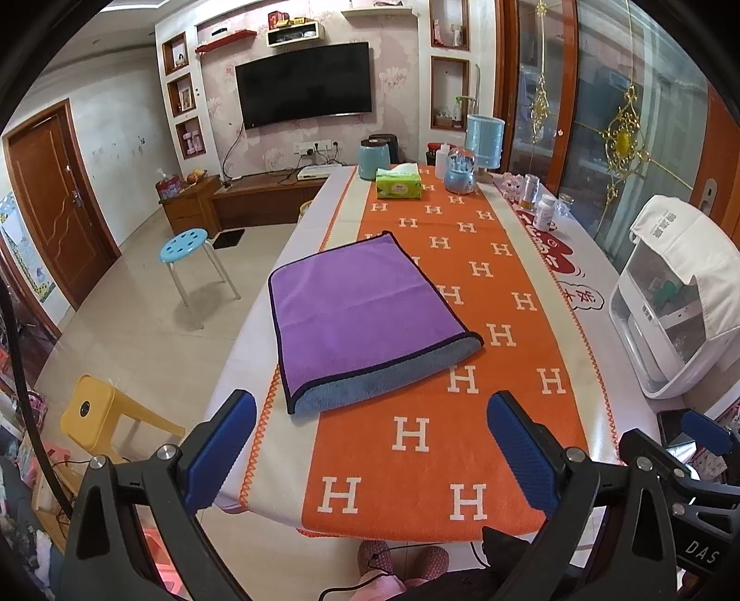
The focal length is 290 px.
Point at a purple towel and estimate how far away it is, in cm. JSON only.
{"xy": [361, 315], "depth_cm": 47.0}
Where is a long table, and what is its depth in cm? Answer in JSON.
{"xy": [597, 278], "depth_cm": 53.3}
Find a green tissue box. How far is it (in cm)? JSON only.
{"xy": [399, 184], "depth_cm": 76.1}
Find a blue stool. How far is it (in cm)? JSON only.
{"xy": [184, 241], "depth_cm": 131.1}
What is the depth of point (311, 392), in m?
0.35
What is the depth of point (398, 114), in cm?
186.3
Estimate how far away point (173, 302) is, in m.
1.67
